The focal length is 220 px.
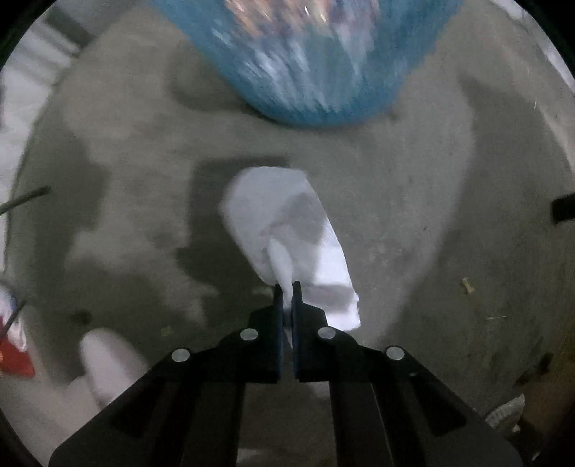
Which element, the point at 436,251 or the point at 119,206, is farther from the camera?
the point at 119,206

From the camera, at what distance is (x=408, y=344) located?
0.167 metres

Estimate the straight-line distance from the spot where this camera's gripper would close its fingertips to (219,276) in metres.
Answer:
0.076

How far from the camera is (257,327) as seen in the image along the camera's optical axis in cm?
8.6

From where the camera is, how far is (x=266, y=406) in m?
0.175

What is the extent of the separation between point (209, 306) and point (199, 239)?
0.059 meters

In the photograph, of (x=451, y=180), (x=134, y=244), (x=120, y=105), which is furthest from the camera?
(x=120, y=105)

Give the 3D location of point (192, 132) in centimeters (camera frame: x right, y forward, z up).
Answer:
(-9.6, 19.8, 10.9)

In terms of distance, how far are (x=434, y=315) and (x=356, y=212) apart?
0.126 meters

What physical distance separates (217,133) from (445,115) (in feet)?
0.800

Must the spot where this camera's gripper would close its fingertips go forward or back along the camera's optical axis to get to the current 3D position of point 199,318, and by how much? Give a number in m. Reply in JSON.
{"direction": "forward", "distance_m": 0.051}

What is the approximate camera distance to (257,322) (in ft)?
0.295

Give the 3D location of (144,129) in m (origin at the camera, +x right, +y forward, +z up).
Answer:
(-0.173, 0.210, 0.133)

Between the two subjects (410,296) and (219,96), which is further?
(219,96)

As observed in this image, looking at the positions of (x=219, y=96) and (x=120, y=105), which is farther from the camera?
(x=120, y=105)

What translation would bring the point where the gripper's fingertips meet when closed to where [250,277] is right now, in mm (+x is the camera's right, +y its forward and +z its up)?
(-29, 47, 4)

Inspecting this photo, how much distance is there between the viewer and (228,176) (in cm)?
18.9

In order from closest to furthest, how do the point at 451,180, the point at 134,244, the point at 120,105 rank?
the point at 451,180 < the point at 134,244 < the point at 120,105

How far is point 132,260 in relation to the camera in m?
0.195

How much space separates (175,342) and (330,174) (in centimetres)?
21.8

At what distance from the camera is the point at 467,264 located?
0.160 meters

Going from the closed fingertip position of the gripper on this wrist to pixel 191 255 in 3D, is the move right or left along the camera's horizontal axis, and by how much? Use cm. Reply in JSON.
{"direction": "left", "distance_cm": 8.4}

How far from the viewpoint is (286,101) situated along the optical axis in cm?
15.0

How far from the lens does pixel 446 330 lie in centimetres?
16.1

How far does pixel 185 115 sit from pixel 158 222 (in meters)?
0.121

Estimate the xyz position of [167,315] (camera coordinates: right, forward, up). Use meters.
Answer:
(-0.115, 0.186, -0.077)

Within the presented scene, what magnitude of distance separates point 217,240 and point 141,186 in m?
0.116
